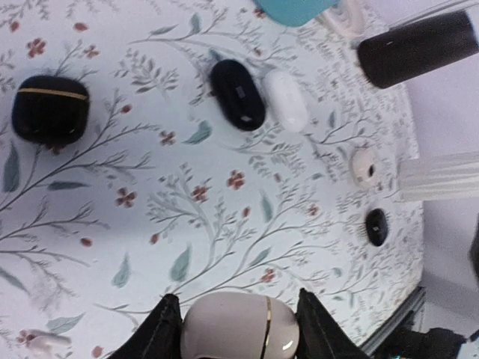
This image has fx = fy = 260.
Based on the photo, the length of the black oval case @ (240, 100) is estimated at 6.5 centimetres.
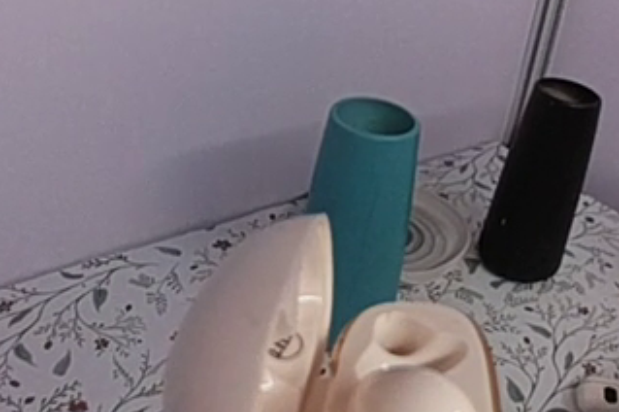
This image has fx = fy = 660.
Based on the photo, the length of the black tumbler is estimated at 22.0 centimetres.
